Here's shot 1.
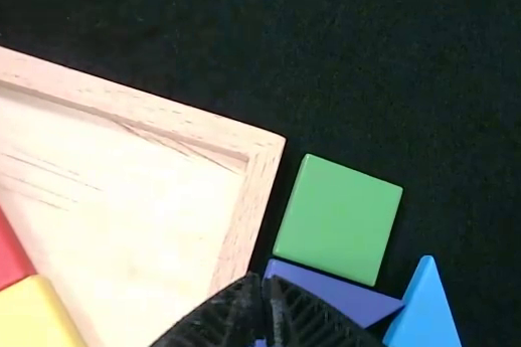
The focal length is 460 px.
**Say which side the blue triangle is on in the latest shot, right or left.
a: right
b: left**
a

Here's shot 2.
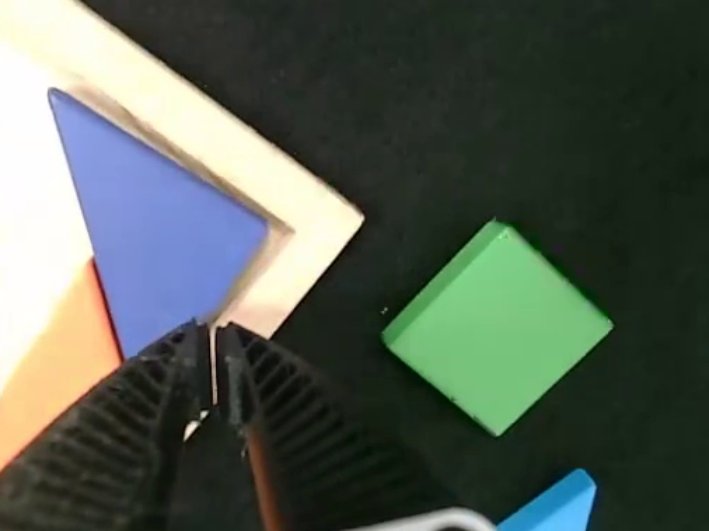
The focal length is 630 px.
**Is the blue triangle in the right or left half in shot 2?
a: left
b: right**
a

